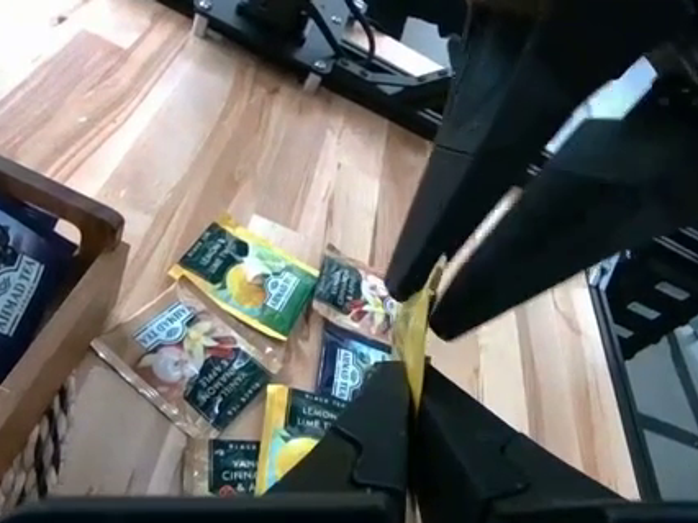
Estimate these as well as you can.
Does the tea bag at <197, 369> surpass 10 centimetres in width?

nope

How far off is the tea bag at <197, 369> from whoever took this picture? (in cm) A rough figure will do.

27

